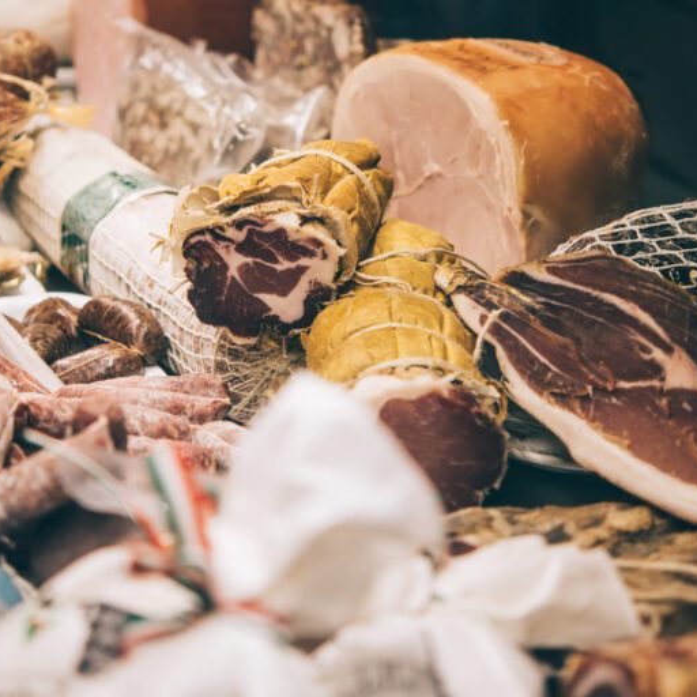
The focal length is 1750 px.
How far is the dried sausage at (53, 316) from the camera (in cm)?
134.1
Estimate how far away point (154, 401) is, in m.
1.182
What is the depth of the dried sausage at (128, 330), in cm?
131.8
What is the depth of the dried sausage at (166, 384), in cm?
122.2
